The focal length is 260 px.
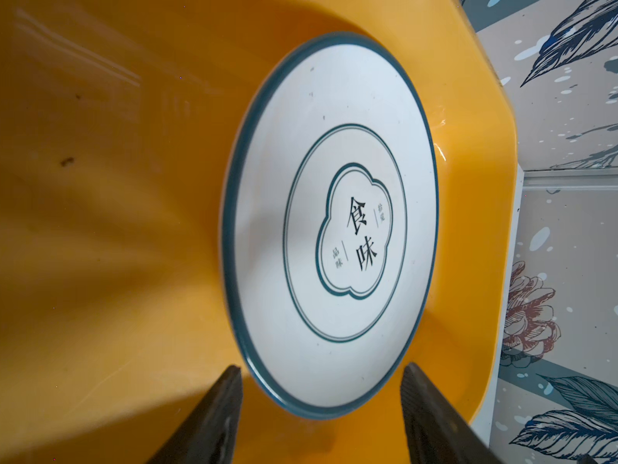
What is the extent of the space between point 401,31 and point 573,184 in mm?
766

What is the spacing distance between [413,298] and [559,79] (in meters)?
0.372

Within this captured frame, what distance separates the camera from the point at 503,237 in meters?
0.244

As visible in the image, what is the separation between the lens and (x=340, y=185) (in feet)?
0.467

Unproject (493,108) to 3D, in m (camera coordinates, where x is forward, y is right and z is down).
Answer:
(0.196, 0.146, -0.091)

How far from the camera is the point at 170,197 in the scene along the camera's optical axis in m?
0.111

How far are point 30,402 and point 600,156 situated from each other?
0.846 meters

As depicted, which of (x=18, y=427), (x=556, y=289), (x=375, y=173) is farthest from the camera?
(x=556, y=289)

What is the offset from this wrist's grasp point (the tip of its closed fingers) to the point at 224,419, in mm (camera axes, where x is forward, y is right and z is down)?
(-16, -28, 3)

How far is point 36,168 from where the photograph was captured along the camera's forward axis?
85mm

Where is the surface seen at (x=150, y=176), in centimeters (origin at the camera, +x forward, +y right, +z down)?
(10.5, -6.2, -2.0)

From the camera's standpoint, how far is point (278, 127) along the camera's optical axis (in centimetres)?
10.9

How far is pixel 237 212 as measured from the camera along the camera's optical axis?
10.0 centimetres

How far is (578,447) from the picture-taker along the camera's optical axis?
22.45 inches

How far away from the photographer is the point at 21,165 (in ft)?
0.273

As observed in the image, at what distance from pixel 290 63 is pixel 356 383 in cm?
15.5

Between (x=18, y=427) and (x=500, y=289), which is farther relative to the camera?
(x=500, y=289)

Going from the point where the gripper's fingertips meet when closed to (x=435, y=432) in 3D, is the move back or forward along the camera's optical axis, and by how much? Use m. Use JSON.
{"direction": "back", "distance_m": 0.027}

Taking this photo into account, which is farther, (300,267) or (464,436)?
(300,267)

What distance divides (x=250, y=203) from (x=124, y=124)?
2.05 inches

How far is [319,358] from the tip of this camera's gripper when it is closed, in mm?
39

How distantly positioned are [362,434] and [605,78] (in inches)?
19.21

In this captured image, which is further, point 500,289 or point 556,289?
point 556,289

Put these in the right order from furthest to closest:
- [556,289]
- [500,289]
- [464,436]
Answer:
1. [556,289]
2. [500,289]
3. [464,436]

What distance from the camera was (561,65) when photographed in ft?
1.005

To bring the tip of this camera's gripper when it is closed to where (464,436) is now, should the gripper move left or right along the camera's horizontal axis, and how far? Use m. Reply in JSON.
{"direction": "right", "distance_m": 0.034}

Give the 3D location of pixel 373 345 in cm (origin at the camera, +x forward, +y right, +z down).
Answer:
(16.7, 4.2, 6.8)
